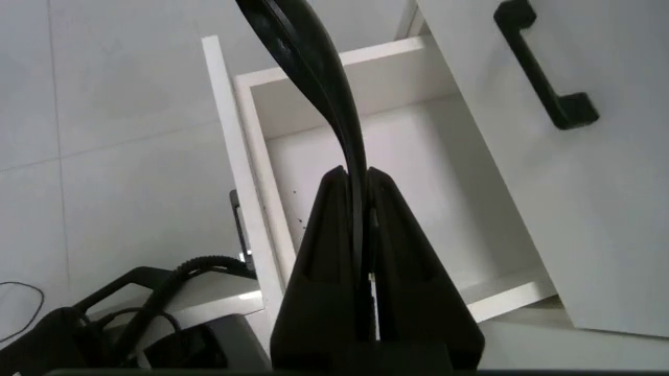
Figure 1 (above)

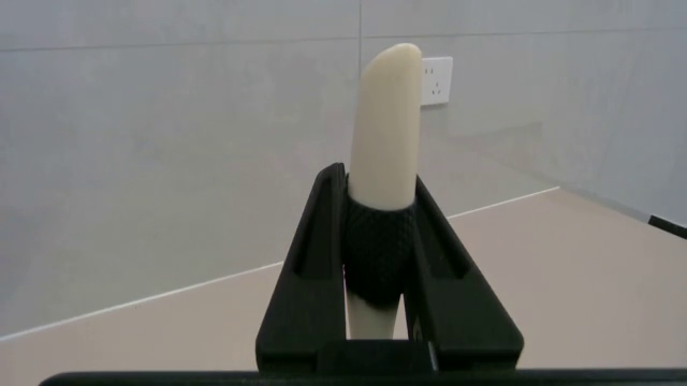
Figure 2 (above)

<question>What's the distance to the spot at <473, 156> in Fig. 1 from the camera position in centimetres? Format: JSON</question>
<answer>{"estimate_cm": 49.3}</answer>
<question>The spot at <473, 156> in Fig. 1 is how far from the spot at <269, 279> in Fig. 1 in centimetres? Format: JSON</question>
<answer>{"estimate_cm": 35.3}</answer>
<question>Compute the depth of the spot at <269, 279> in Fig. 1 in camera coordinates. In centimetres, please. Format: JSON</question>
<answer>{"estimate_cm": 28.9}</answer>
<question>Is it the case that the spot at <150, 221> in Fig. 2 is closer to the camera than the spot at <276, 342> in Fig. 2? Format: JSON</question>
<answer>{"estimate": false}</answer>
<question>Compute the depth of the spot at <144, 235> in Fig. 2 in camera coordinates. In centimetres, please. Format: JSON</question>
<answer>{"estimate_cm": 50.8}</answer>
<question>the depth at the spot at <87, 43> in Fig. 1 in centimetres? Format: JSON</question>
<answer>{"estimate_cm": 95.3}</answer>
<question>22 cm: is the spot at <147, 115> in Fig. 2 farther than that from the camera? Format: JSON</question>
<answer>{"estimate": true}</answer>
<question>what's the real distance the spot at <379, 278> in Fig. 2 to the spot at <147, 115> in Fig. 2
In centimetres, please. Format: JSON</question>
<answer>{"estimate_cm": 45.5}</answer>
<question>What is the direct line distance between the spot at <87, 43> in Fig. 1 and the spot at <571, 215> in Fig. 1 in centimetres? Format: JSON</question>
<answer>{"estimate_cm": 120.6}</answer>
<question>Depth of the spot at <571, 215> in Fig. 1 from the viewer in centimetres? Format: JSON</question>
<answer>{"estimate_cm": 25.9}</answer>
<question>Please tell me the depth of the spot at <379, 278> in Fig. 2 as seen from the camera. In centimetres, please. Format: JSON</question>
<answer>{"estimate_cm": 8.5}</answer>
